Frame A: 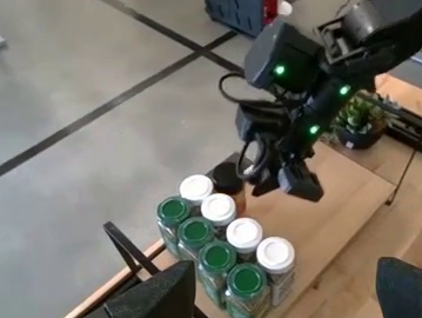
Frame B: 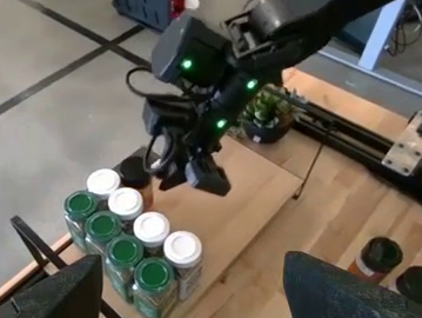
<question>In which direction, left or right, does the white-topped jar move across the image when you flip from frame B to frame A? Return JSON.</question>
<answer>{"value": "right"}</answer>
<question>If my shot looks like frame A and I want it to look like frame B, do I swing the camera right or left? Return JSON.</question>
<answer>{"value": "right"}</answer>
